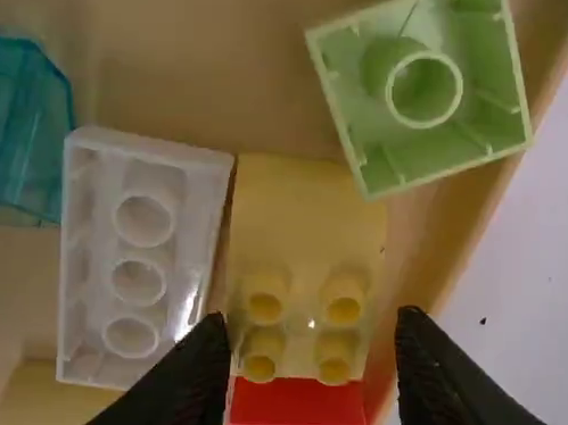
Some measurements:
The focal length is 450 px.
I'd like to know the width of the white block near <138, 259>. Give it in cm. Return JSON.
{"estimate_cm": 3.3}
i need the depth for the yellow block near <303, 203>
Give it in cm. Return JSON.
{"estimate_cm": 8.5}
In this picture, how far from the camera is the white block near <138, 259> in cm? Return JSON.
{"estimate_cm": 9.8}
